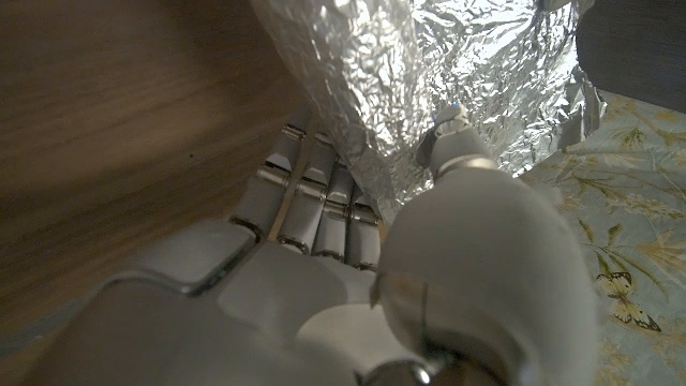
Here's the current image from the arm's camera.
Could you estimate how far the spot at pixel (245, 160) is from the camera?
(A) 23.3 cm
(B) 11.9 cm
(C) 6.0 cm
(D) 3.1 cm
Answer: A
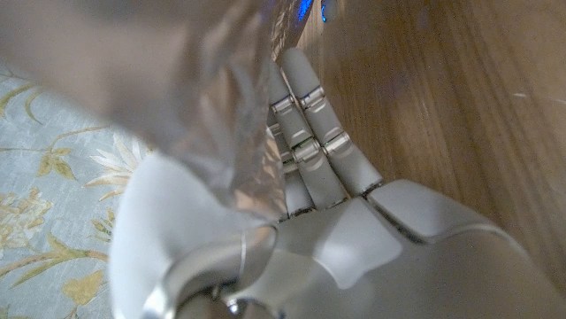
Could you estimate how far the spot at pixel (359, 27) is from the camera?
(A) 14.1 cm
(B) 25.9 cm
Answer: B
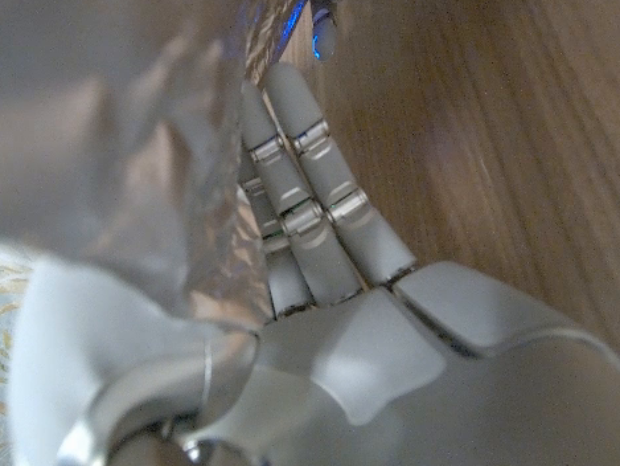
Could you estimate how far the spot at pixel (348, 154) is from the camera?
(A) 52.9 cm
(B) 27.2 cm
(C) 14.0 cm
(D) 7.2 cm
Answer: B
